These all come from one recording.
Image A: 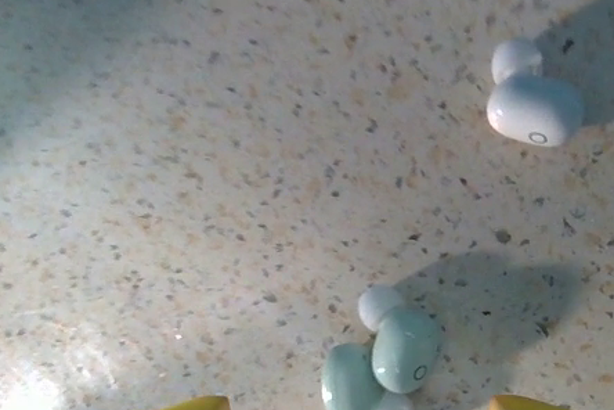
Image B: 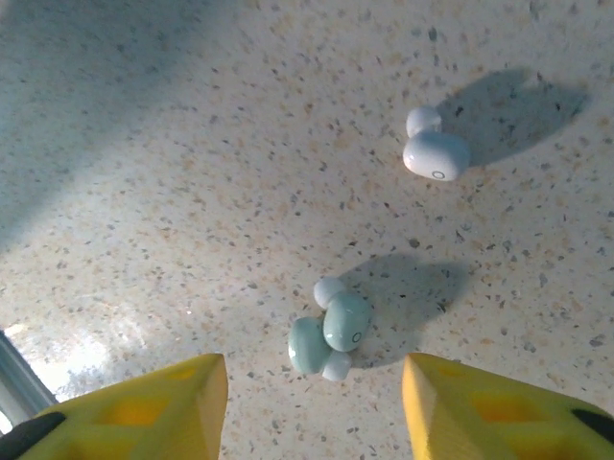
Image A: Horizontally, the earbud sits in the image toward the right.
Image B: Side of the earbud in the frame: right.
